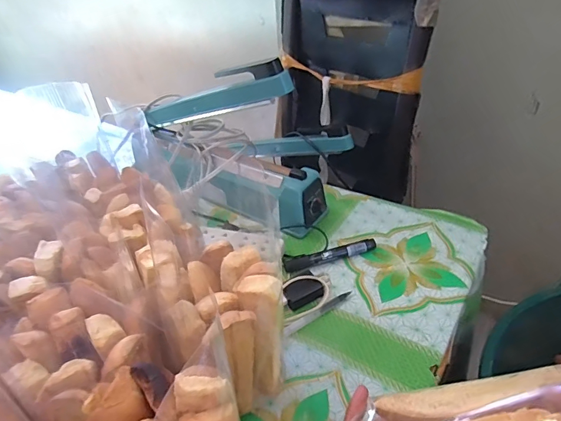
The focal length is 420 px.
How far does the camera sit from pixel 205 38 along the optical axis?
125.9 cm

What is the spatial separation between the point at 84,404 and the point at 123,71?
1.45 m

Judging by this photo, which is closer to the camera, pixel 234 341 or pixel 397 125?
pixel 234 341

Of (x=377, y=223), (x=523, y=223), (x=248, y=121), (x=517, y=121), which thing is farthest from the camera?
(x=248, y=121)

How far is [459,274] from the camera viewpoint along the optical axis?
1.818ft

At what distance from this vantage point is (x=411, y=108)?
774mm

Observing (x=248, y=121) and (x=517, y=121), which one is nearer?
(x=517, y=121)

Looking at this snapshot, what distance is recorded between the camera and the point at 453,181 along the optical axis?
1219 millimetres

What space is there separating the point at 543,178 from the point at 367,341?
85.5cm

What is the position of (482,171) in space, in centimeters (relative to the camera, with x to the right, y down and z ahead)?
(54.7, -10.5, 116.7)

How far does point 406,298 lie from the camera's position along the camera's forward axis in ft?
1.74

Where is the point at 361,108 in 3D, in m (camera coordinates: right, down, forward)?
(0.169, -0.213, 0.886)

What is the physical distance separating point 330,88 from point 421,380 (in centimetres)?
64.2

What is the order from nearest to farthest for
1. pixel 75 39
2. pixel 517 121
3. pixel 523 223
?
pixel 517 121, pixel 523 223, pixel 75 39

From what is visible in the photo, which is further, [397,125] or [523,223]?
[523,223]

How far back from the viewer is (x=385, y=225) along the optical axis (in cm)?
64.3

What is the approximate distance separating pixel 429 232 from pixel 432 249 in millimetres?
33

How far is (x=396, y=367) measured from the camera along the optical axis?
1.491ft

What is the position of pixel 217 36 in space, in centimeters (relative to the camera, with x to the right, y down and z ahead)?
(-19.0, -51.9, 123.2)

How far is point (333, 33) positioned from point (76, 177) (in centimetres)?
56.8

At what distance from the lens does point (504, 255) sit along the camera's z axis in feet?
3.89

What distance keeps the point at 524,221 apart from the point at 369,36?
699mm

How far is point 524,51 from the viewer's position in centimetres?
96.6
